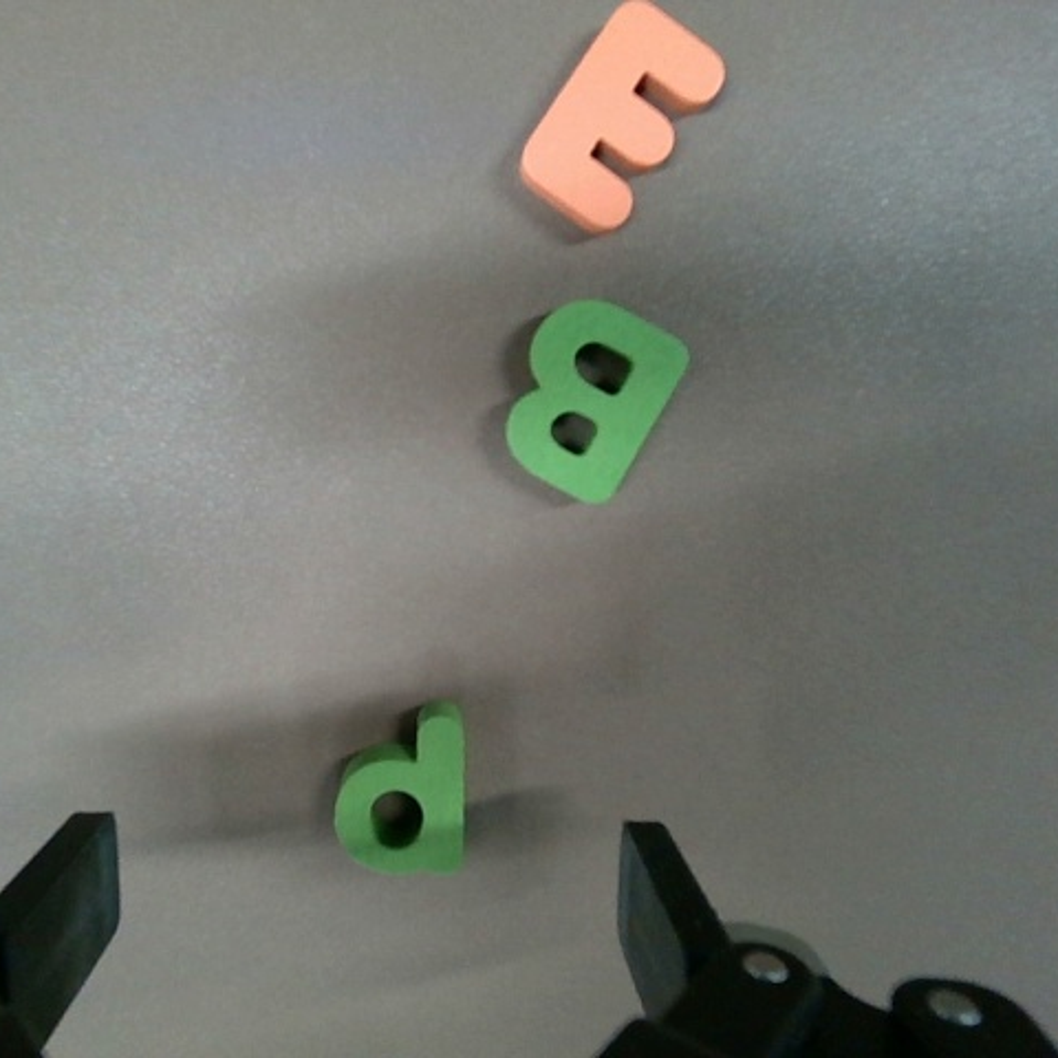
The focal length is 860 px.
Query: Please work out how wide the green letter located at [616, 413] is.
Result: 2.3 cm
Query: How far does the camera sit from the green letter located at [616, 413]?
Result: 14.8 cm
